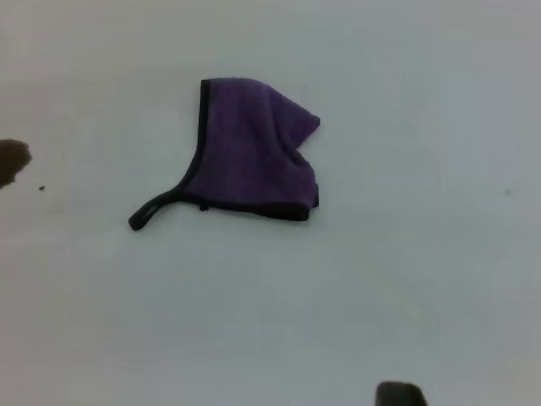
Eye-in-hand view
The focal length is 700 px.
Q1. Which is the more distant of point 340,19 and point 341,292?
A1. Point 340,19.

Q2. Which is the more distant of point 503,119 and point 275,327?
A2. Point 503,119.

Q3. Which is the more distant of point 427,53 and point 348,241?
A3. Point 427,53.

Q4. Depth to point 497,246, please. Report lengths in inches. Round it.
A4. 21 in.

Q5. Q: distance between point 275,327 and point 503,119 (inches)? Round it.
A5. 11 in.

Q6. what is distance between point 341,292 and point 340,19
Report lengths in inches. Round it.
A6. 12 in.

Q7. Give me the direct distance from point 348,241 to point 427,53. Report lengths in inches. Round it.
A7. 9 in.

